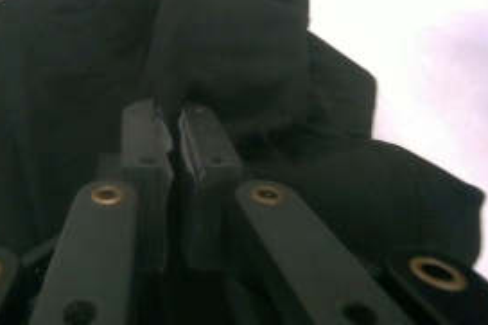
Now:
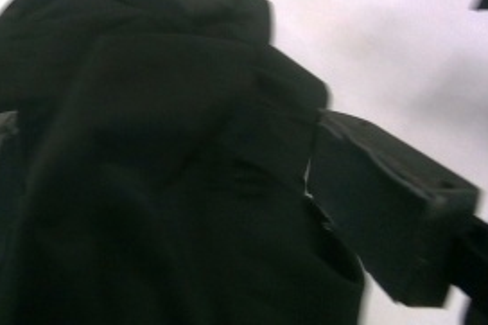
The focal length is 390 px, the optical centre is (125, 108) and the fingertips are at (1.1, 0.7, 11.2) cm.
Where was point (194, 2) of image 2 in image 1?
out of view
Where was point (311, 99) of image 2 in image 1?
[356, 83]
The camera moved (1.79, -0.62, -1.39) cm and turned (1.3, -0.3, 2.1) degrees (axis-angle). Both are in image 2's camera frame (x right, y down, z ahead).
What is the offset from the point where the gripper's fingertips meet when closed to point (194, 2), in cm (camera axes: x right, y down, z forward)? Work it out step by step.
In image 1: out of view, so can't triangulate
Depth by eye ≈ 26.8 cm
Right of the camera = (x − centre x) × depth ÷ focal length = (194 − 125) × 26.8 ÷ 390 = 4.7 cm
Down from the camera = (y − centre y) × depth ÷ focal length = (2 − 108) × 26.8 ÷ 390 = -7.3 cm
From the fingertips = (right, down, depth) − fingertips = (4.7, -7.3, 26.8) − (1.1, 0.7, 11.2) = (3.6, -8.0, 15.6) cm
Would the fingertips close on that exact spot? no
